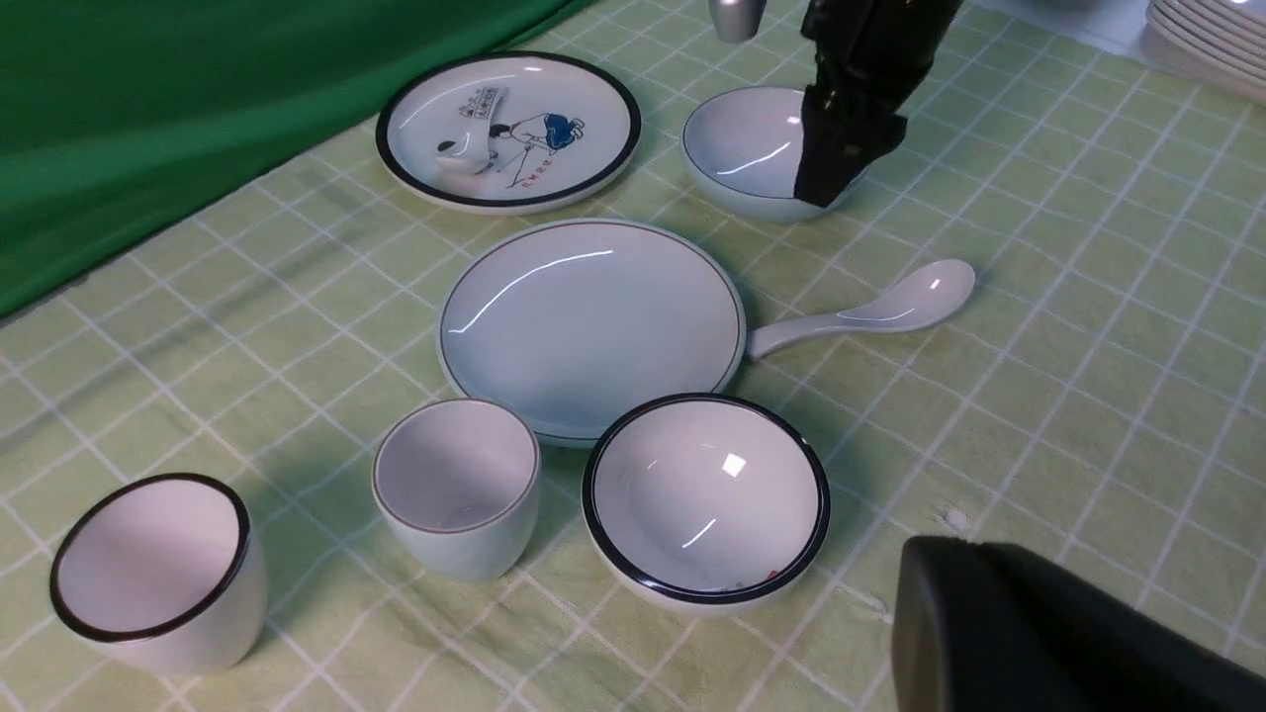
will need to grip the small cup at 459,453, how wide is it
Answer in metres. ~0.072 meters
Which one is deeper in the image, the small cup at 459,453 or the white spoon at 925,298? The white spoon
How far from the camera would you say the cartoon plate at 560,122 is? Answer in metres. ~0.669 meters
